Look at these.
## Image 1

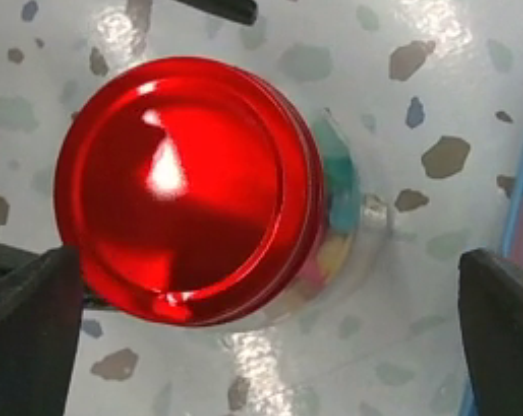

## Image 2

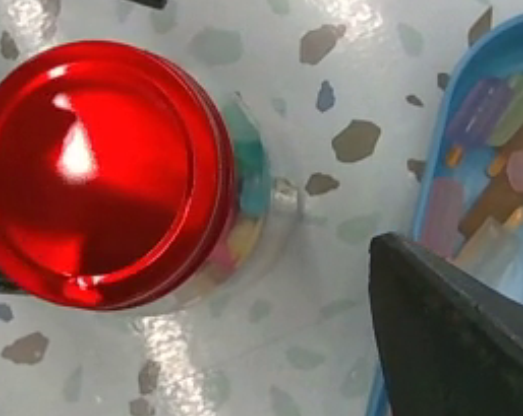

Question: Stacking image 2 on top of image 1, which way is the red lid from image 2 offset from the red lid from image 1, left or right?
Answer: left

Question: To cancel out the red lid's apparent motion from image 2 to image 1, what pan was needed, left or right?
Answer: right

